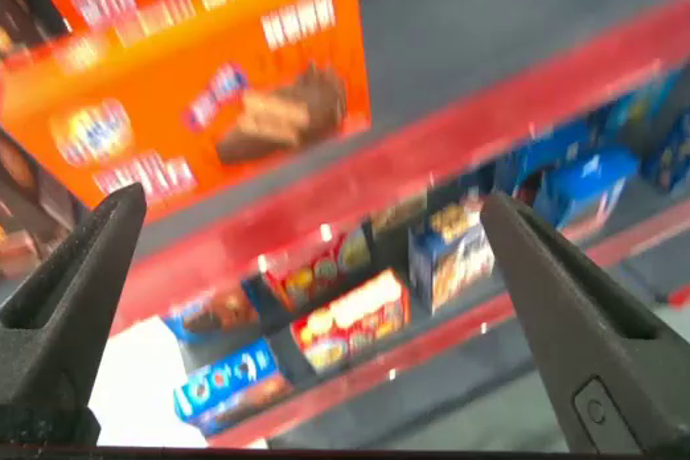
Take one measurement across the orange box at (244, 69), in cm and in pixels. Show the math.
Physical size ≈ 15.4 cm
Opposite edges: (36, 158), (358, 22)
Apparent size = √((358 − 36)² + (158 − 22)²) = 350 px
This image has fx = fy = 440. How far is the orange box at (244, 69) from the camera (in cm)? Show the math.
Depth = focal length × physical size ÷ apparent size = 440 × 15.4 ÷ 350 = 19.4 cm
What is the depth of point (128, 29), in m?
0.182
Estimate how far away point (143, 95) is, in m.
0.185
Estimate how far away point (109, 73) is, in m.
0.174
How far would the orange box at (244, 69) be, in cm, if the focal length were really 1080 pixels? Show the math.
Depth = focal length × physical size ÷ apparent size = 1080 × 15.4 ÷ 350 = 47.5 cm
